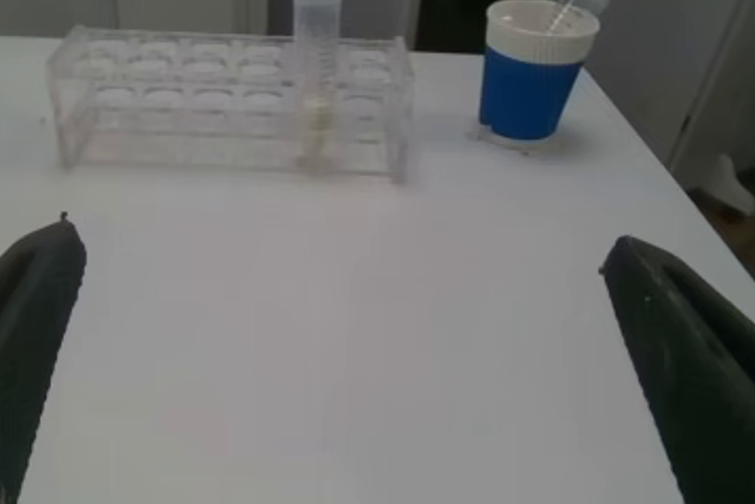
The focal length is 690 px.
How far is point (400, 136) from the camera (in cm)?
46.2
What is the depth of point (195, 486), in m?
0.288
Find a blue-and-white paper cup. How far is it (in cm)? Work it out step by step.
Location: (533, 56)
Endpoints: (534, 141), (544, 1)
Size in the image = sqrt((544 - 534)^2 + (141 - 1)^2) = 140 px
Actual size ≈ 10.2 cm
Depth = focal length * actual size / size in the image = 690 * 10.2 / 140 = 50.3 cm
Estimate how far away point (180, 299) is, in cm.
37.7
